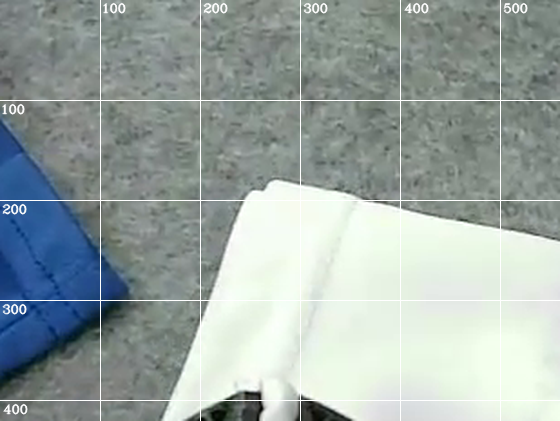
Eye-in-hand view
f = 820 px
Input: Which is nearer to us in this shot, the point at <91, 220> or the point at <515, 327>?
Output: The point at <515, 327>, it seems.
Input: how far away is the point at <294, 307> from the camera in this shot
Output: Estimated at 0.177 metres.
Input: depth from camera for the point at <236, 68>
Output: Approximately 0.217 metres.
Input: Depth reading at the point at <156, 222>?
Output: I'd say 0.193 metres.
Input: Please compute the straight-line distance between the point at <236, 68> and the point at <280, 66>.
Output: Close to 0.011 metres.
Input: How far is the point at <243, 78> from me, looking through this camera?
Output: Roughly 0.215 metres from the viewpoint.
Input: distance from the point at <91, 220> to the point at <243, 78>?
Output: Around 0.054 metres, point to point.
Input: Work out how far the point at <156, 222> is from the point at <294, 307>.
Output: About 0.040 metres.
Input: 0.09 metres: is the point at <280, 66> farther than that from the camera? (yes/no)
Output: yes
